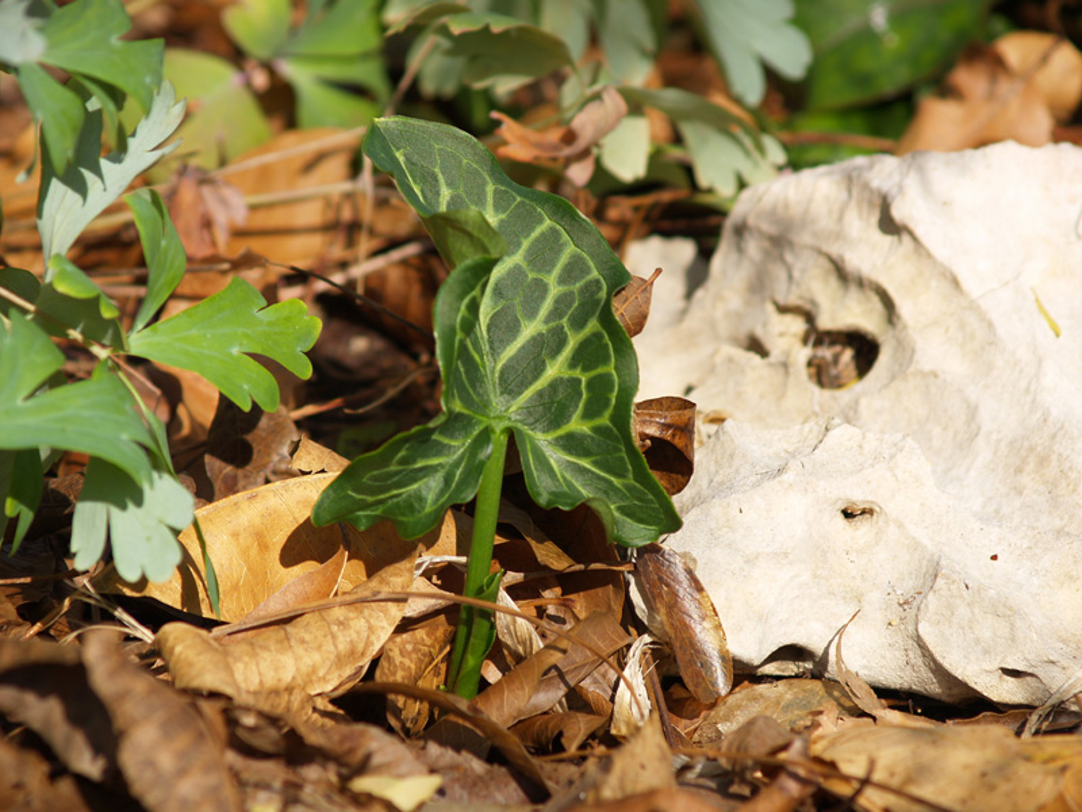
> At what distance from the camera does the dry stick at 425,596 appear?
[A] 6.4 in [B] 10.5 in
B
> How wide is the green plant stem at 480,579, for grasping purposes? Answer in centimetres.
0.7 cm
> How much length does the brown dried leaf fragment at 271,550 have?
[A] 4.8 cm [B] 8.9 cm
B
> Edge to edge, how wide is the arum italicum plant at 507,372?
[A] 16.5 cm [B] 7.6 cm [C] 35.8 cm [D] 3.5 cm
B
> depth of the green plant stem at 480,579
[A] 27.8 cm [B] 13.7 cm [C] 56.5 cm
A
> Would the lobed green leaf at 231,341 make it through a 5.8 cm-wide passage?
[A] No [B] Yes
B
